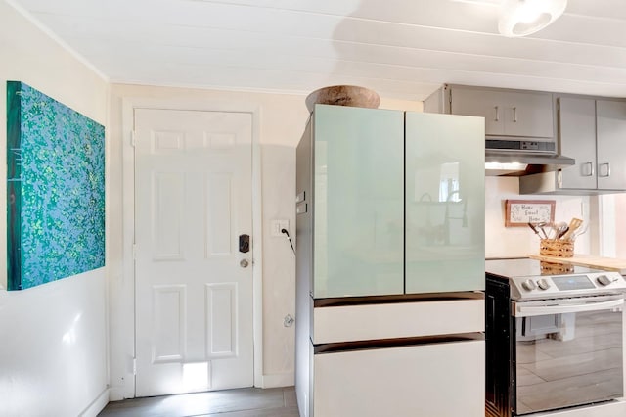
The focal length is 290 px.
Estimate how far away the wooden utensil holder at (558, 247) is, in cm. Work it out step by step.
Opposite edges: (539, 247), (574, 249)
True span across the line of sight ≈ 28.0 cm
Span in the image = √((574 - 539)² + (249 - 247)²) = 35 px
Distance from the camera = focal length × true span / span in the image = 290 × 28.0 / 35 = 232.0 cm
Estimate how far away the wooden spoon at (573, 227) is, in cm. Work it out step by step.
Opposite edges: (579, 218), (566, 240)
True span across the line of sight ≈ 19.8 cm
Span in the image = √((579 - 566)² + (240 - 218)²) = 26 px
Distance from the camera = focal length × true span / span in the image = 290 × 19.8 / 26 = 220.8 cm
